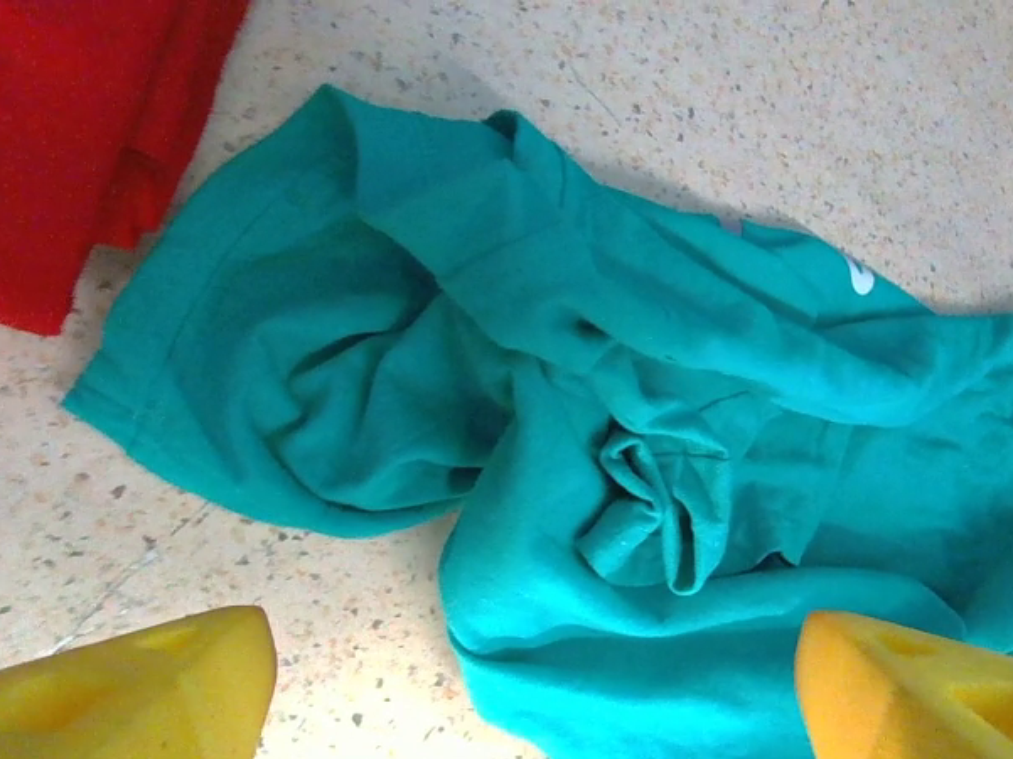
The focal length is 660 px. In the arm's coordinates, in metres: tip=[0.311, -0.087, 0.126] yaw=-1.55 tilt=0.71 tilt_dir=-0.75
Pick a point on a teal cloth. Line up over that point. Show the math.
Teal cloth: at (698, 439)
Where the gripper would land: (346, 530)
Error right in the image ~ 0.084 m
Error up in the image ~ 0.025 m
Image right, in the arm's axes = (cos(yaw), sin(yaw)) = (cos(-1.55), sin(-1.55)) = (0.021, -1.000)
Image up, in the arm's axes = (-sin(yaw), cos(yaw)) = (1.000, 0.021)
Move = error right * image right + error up * image up = 0.084 * (0.021, -1.000) + 0.025 * (1.000, 0.021) = (0.027, -0.083) m
New position = tip + move = (0.311, -0.087) + (0.027, -0.083) = (0.338, -0.170) m
Length of the move = sqrt(0.027**2 + (-0.083)**2) = 0.087 m
Lined up before moving (within 0.02 m)? 0.087 >= 0.02, so no
